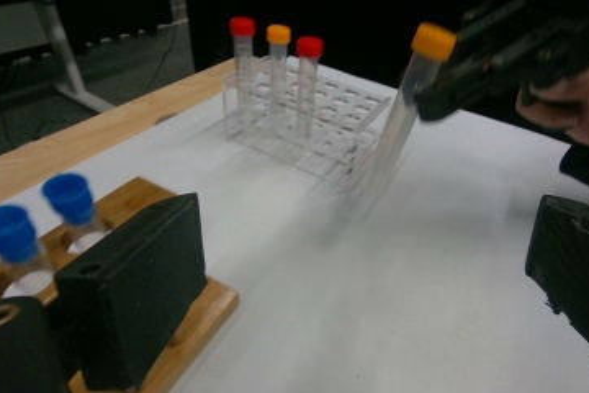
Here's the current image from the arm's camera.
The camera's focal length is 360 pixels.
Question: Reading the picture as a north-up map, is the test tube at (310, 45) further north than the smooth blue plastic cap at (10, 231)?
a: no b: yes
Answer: b

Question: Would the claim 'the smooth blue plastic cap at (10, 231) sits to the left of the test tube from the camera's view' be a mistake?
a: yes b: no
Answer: b

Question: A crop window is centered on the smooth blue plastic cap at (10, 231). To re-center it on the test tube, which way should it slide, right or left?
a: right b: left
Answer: a

